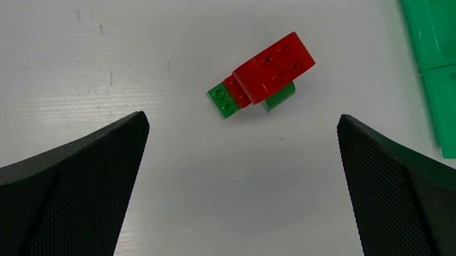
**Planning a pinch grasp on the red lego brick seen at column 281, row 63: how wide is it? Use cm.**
3.1cm

